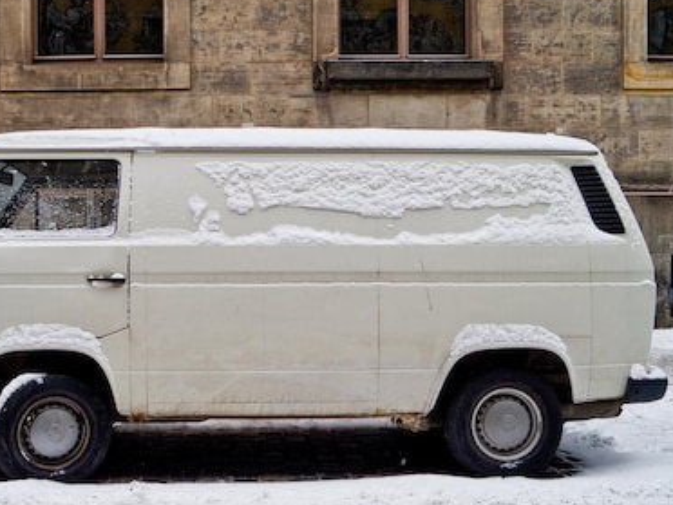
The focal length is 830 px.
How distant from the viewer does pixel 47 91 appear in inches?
443

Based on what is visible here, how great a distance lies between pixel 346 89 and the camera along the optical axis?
11.6 meters

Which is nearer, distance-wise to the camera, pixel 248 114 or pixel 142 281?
pixel 142 281

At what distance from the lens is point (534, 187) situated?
5.55m

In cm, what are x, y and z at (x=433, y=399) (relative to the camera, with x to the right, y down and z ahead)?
(61, 94, 536)

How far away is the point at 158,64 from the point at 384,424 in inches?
257

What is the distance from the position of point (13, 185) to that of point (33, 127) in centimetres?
661

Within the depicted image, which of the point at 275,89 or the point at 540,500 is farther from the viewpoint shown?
the point at 275,89

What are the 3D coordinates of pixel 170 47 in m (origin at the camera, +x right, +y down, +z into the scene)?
(-2.29, -2.83, 11.34)

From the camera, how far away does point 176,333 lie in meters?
5.10

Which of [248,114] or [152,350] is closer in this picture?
[152,350]

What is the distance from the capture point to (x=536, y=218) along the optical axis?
550 cm

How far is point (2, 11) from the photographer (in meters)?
11.2

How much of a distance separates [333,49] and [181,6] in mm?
2183

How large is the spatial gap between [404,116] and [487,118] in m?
1.15

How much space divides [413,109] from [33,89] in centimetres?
531

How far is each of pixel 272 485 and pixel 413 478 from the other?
0.85m

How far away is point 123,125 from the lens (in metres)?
11.3

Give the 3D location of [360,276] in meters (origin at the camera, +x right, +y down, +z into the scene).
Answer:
(0.15, 0.15, 5.25)

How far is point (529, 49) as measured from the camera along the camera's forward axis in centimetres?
1191

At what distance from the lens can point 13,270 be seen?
497 centimetres
